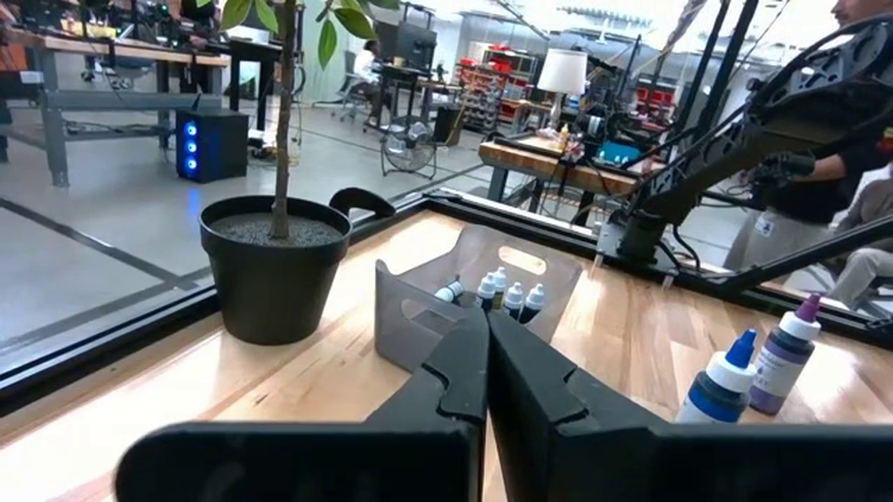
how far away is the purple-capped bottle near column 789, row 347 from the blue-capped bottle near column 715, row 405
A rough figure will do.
About 0.16 meters
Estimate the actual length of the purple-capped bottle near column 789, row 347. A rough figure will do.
About 0.12 meters
